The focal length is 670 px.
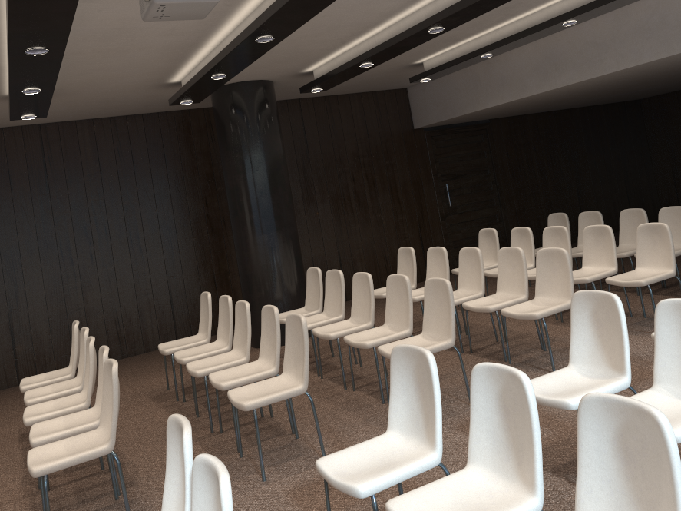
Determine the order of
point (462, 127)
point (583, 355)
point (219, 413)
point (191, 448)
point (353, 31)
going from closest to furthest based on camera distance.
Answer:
point (191, 448)
point (583, 355)
point (219, 413)
point (353, 31)
point (462, 127)

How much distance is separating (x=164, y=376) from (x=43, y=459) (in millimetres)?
3593

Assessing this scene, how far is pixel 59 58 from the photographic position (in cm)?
457

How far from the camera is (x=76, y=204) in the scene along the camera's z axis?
8.73m

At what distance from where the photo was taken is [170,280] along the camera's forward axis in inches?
365

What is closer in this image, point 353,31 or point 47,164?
point 353,31

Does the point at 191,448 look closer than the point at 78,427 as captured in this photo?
Yes

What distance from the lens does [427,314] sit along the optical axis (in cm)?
540

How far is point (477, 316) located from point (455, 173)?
4068 mm

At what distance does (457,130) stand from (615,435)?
9.45m

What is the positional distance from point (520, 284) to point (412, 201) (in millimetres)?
4825

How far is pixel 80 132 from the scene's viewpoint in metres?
8.70

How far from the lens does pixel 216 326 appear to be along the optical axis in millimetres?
9566

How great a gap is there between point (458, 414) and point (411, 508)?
2301 millimetres

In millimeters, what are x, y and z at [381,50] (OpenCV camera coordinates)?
(394, -1934, 6180)

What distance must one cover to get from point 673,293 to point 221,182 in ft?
19.3

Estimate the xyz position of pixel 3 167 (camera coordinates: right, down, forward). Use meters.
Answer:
(-4.19, -1.09, 8.34)

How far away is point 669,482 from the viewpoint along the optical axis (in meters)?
2.08

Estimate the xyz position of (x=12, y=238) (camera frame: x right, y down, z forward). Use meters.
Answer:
(-4.05, -0.22, 8.42)

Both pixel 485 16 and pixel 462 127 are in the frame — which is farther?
pixel 462 127

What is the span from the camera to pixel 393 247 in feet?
35.3

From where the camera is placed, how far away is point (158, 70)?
6.49m

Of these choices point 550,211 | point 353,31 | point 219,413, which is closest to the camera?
point 219,413
